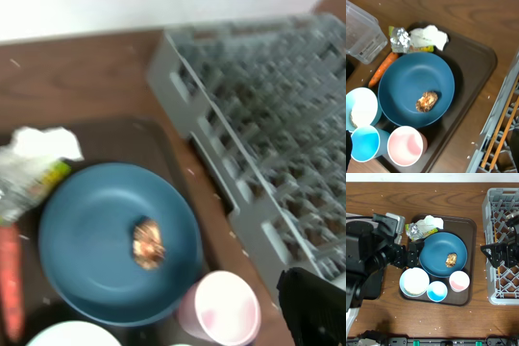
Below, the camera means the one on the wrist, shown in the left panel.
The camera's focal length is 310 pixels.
<question>What is the distance that the fingertips are from the carrot at x=6, y=279?
[A] 18 centimeters
[B] 31 centimeters</question>
<answer>[B] 31 centimeters</answer>
